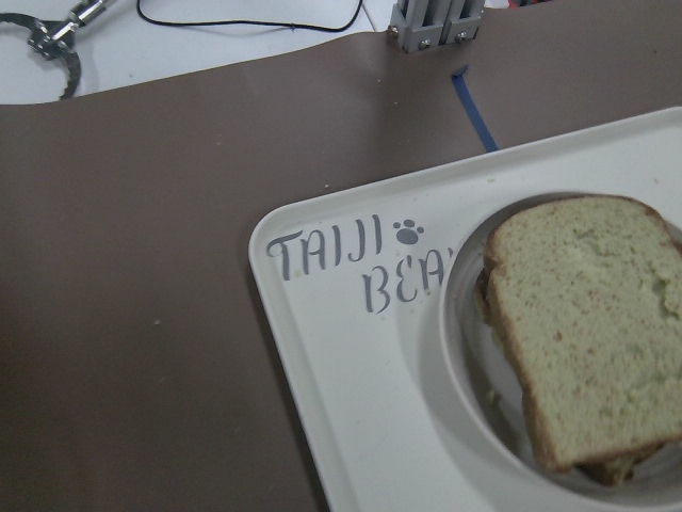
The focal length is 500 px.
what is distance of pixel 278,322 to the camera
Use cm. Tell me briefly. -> Somewhere near 31 cm.
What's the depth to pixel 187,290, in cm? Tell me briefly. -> 31 cm or so.
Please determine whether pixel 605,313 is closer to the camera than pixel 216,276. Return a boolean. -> true
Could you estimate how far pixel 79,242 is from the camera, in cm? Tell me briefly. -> Around 32 cm.
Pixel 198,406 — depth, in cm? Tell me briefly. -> 29 cm, roughly.
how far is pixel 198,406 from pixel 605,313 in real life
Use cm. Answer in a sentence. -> It's about 23 cm.
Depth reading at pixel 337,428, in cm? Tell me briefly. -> 29 cm or so.
